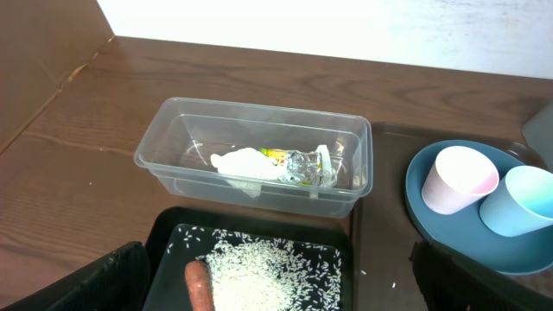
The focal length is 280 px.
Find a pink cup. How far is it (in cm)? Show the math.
Location: (463, 175)
Endpoints: (441, 151), (470, 203)
Size in the image = sqrt((470 - 441)**2 + (203 - 151)**2) = 60 px
Physical size ~ 7.5 cm
Depth = focal length * physical size / size in the image = 280 * 7.5 / 60 = 35.0 cm
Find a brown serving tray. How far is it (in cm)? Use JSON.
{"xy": [384, 237], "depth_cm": 40.0}
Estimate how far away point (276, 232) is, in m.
0.404
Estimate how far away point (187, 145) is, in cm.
49.8
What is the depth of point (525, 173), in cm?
36.2
